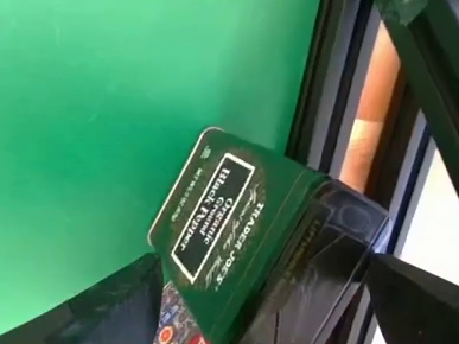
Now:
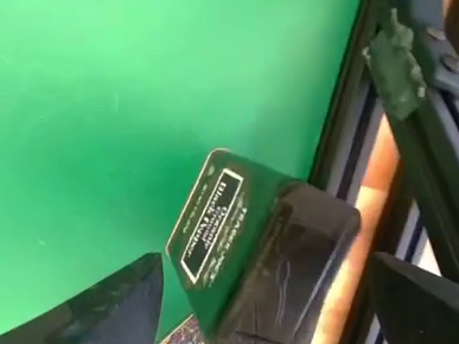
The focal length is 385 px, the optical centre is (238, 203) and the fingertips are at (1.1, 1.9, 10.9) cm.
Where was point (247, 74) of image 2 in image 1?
out of view
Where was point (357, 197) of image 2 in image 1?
[350, 132]
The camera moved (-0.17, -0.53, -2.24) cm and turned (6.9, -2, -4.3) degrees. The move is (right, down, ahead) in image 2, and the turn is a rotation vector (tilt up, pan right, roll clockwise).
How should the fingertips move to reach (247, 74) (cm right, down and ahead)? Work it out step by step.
Match in image 1: out of view, so can't triangulate
Estimated depth ≈ 17.5 cm
Right of the camera = (x − centre x) × depth / focal length = (247 − 238) × 17.5 / 385 = 0.4 cm
Down from the camera = (y − centre y) × depth / focal length = (74 − 203) × 17.5 / 385 = -5.9 cm
Offset = (right, down, depth) − fingertips = (0.4, -5.9, 17.5) − (1.1, 1.9, 10.9) = (-0.7, -7.8, 6.6) cm
Would closing now pinch that exact spot? no
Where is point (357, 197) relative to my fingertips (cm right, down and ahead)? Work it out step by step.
Match in image 1: (350, 132)
Lens distortion: small
Without the rotation = (350, 132) rotated by (-6.9, 2, 4.3) degrees = (366, 188)
Shift in x = 366 − 357 = 9 px, too small to triangulate
Estimated depth ≈ 20.1 cm
Right of the camera = (x − centre x) × depth / focal length = (357 − 238) × 20.1 / 385 = 6.2 cm
Down from the camera = (y − centre y) × depth / focal length = (197 − 203) × 20.1 / 385 = -0.3 cm
Offset = (right, down, depth) − fingertips = (6.2, -0.3, 20.1) − (1.1, 1.9, 10.9) = (5.1, -2.2, 9.2) cm
Would closing now pinch that exact spot? no
